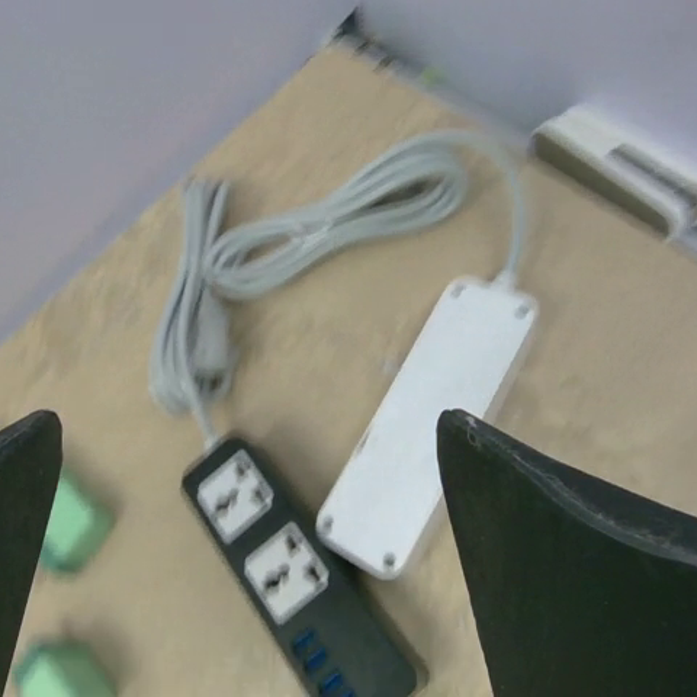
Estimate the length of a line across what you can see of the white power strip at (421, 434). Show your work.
Physical size: about 16.4 cm
Edge pixels: (351, 561), (506, 285)
Apparent size = sqrt((506 - 351)^2 + (561 - 285)^2) = 317 px
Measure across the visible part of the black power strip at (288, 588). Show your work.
Physical size: about 4.7 cm
Edge pixels: (257, 612), (333, 556)
Apparent size = sqrt((333 - 257)^2 + (612 - 556)^2) = 94 px
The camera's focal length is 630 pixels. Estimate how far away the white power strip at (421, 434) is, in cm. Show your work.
Distance = focal length * physical size / apparent size = 630 * 16.4 / 317 = 32.6 cm
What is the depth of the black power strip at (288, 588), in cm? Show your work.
Distance = focal length * physical size / apparent size = 630 * 4.7 / 94 = 31.5 cm
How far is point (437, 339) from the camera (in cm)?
33.6
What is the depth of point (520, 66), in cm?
40.2
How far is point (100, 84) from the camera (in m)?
0.439
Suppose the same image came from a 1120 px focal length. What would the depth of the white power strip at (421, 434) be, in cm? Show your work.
Distance = focal length * physical size / apparent size = 1120 * 16.4 / 317 = 57.9 cm
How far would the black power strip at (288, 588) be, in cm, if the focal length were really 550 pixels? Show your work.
Distance = focal length * physical size / apparent size = 550 * 4.7 / 94 = 27.5 cm
